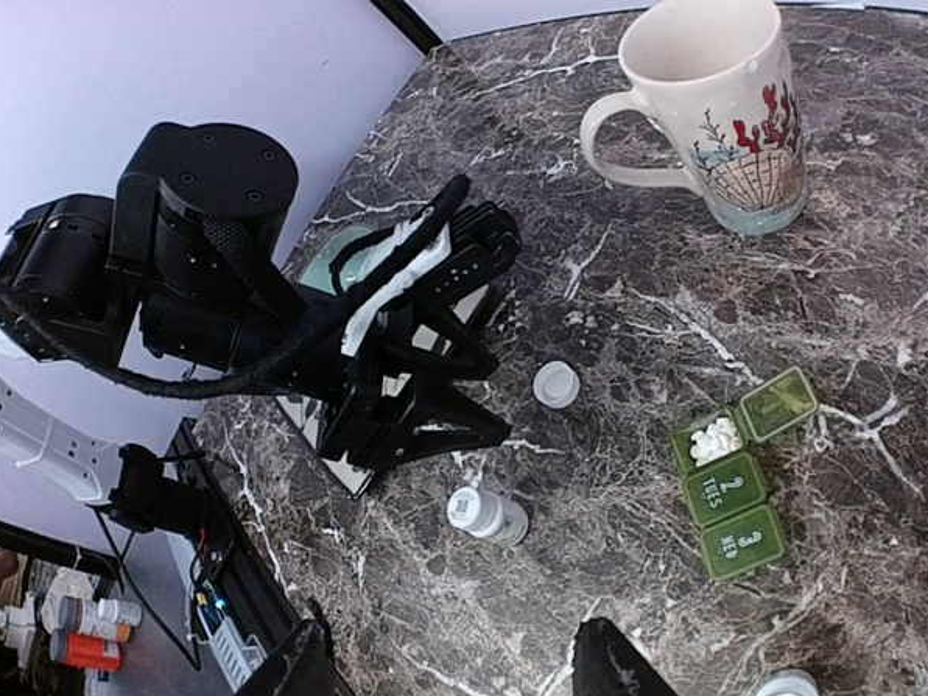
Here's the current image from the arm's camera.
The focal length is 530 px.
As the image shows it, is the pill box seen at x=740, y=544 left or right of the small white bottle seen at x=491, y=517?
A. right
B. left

A

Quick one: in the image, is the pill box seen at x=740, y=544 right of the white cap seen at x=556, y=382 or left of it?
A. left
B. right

B

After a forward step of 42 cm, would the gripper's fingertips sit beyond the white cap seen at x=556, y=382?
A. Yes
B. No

A

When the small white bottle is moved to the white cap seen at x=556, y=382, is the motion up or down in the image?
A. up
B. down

A

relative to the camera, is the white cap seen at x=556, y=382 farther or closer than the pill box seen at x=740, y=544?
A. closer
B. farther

B

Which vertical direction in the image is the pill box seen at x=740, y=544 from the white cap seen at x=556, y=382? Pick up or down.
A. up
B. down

B

